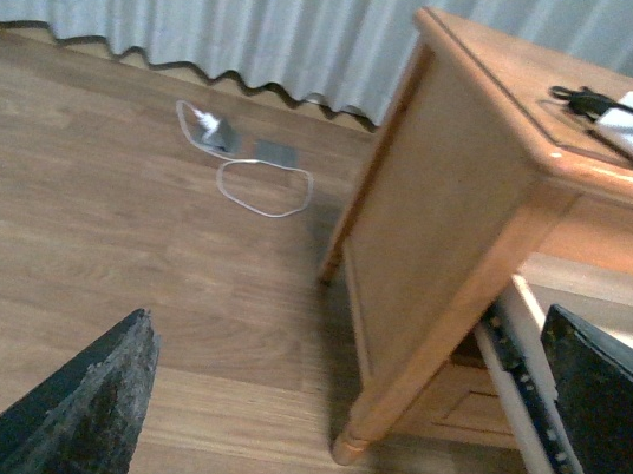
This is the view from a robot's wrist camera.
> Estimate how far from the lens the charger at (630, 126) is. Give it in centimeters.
34.4
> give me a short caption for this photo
wooden desk beside a floor outlet
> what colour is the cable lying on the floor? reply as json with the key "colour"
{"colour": "white"}
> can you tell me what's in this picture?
a wooden desk with an open drawer stands on a wood floor, with a white cable plugged in at a floor outlet near a pale curtain, and dark gripper fingers show at the bottom corners.
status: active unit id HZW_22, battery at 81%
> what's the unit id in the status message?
HZW_22
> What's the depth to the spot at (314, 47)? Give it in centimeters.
155.6
